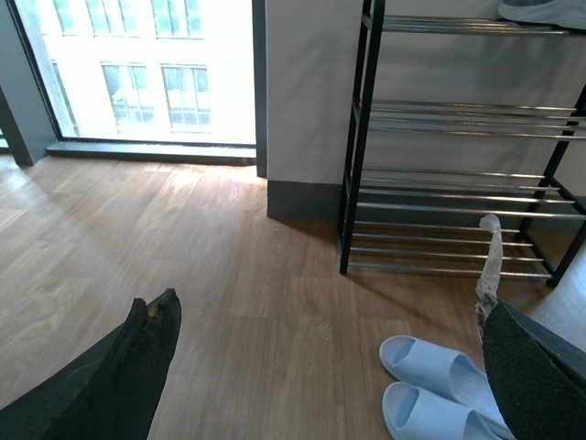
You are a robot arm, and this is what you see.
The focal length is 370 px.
Query: Which is the more distant of the point at <112, 89> and the point at <538, 282>?
Result: The point at <112, 89> is the more distant one.
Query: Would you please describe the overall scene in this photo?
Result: This is an indoor space with a bright window on the left, through which another building can be seen. A black-framed rack with metal bars stands against the wall on the right, with footwear on its top shelf. A pair of light blue slippers rests on the floor in front of it, and dark gripper fingers reach in from the lower edges.
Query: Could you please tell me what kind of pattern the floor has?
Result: Wood-grain planks
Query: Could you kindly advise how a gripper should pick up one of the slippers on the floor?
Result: Grasp it gently by the strap or the side edge, and lift it without squeezing hard.
Query: Work out how far the point at <314, 34> is from the camera's viewpoint.
Result: Depth: 773 mm.
